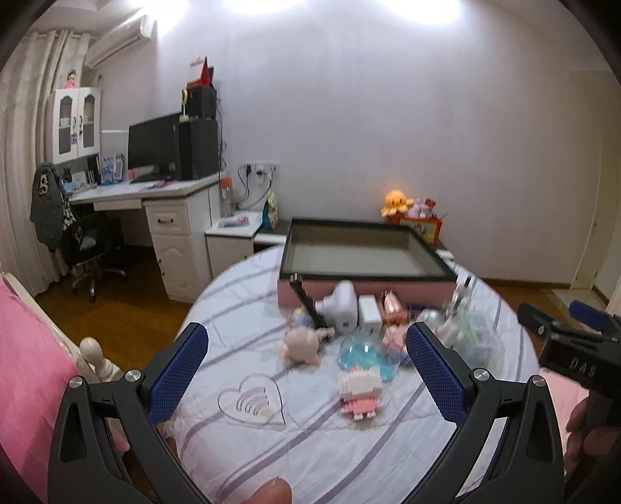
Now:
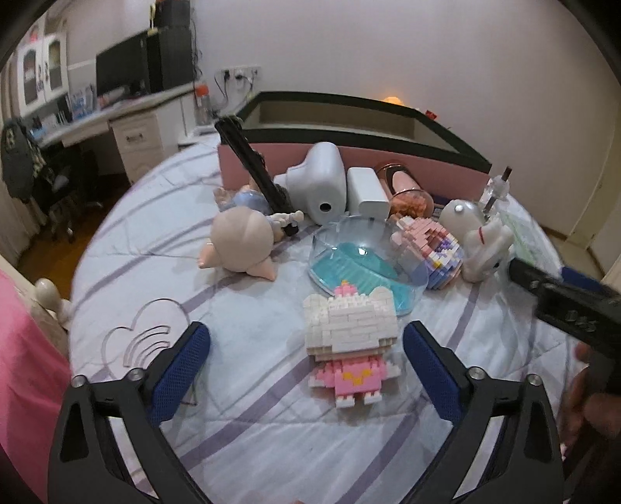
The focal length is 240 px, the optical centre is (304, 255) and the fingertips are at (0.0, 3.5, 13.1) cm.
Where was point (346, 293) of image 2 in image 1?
[357, 370]
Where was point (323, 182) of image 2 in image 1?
[344, 310]
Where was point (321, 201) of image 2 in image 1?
[343, 321]
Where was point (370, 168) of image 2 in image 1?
[372, 294]
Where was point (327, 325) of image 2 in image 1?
[349, 383]
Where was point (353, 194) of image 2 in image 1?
[361, 315]
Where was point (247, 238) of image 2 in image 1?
[307, 345]
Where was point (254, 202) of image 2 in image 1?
[306, 321]
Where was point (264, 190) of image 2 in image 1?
[312, 316]
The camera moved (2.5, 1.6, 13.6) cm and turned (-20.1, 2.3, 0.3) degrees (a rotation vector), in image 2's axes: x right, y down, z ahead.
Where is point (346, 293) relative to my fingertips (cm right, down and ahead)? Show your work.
Match in image 1: (357, 370)
Lens distortion: too large to triangulate
Estimated depth ~ 11.4 cm
Right of the camera = (x - centre x) * depth / focal length = (346 - 304) * 11.4 / 240 = 2.0 cm
Down from the camera = (y - centre y) * depth / focal length = (293 - 255) * 11.4 / 240 = 1.8 cm
Offset = (right, down, depth) - fingertips = (2.0, 1.8, 11.4) - (0.0, 3.5, 13.1) = (2.0, -1.7, -1.7) cm
Would the fingertips close on that exact spot? no
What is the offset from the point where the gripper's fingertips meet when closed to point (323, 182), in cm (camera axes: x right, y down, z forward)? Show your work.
Match in image 1: (344, 310)
Lens distortion: too large to triangulate
Estimated depth ~ 15.7 cm
Right of the camera = (x - centre x) * depth / focal length = (323 - 304) * 15.7 / 240 = 1.2 cm
Down from the camera = (y - centre y) * depth / focal length = (182 - 255) * 15.7 / 240 = -4.8 cm
Offset = (right, down, depth) - fingertips = (1.2, -4.8, 15.7) - (0.0, 3.5, 13.1) = (1.2, -8.3, 2.6) cm
Would the fingertips close on that exact spot? no
